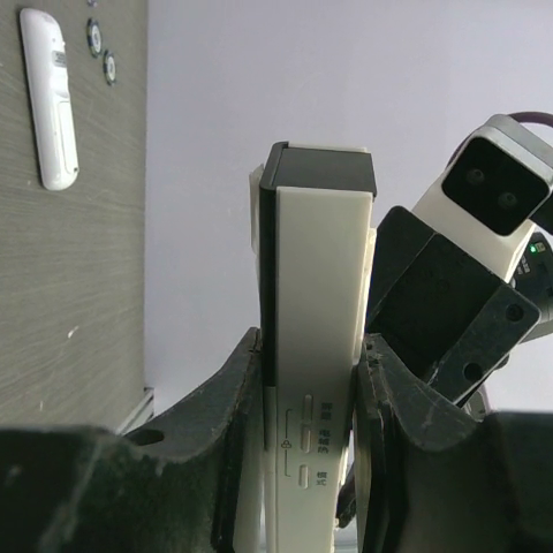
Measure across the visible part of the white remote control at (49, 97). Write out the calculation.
True span: about 3.0 cm
Edges: (31, 100), (69, 95)
Span in pixels = sqrt((69 - 31)^2 + (100 - 95)^2) = 38 px
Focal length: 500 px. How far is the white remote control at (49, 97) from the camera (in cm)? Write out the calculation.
Depth = focal length * true span / span in pixels = 500 * 3.0 / 38 = 39.5 cm
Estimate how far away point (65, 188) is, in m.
0.482
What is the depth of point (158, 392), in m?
0.851
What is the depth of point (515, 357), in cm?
91.0
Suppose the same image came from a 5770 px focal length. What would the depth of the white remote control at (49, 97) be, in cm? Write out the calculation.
Depth = focal length * true span / span in pixels = 5770 * 3.0 / 38 = 455.5 cm
